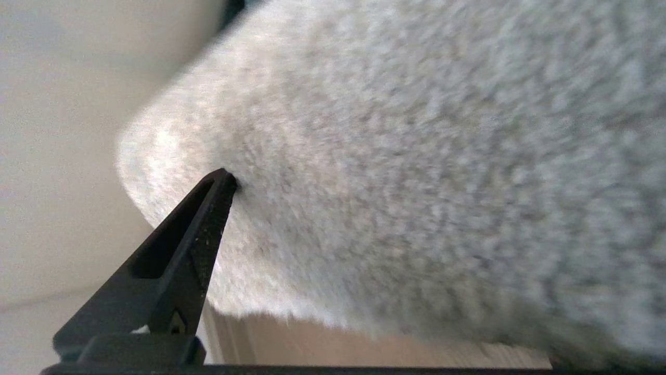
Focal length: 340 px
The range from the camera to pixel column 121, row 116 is 27 centimeters.
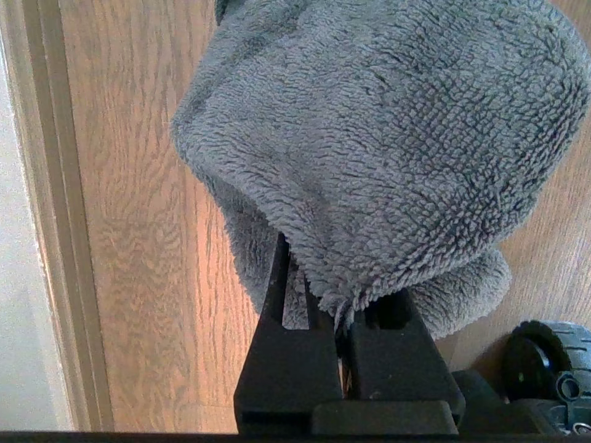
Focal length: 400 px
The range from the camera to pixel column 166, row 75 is 43 centimeters.
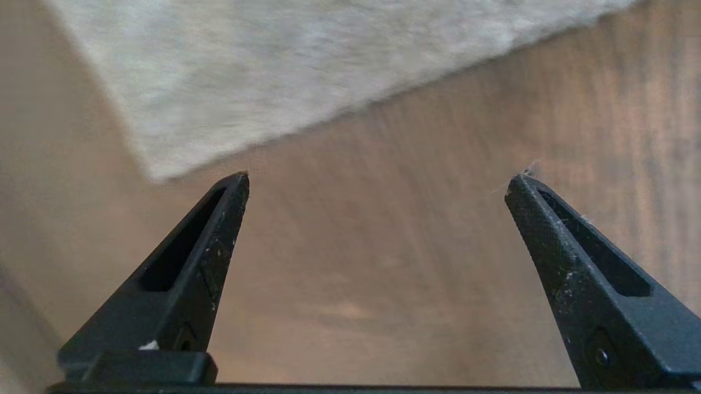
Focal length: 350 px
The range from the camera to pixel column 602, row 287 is 7 centimeters.
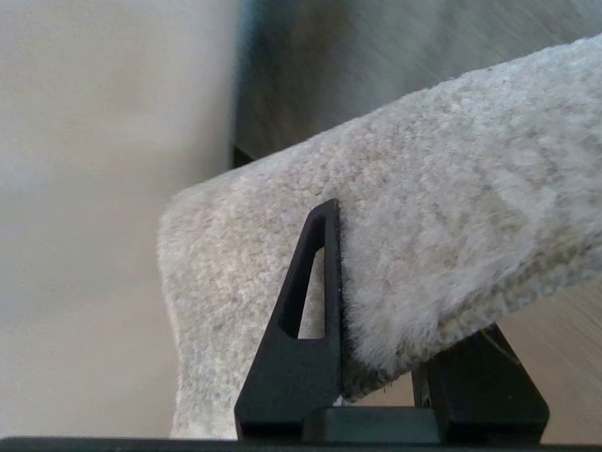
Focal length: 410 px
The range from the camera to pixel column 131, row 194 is 26 centimeters.
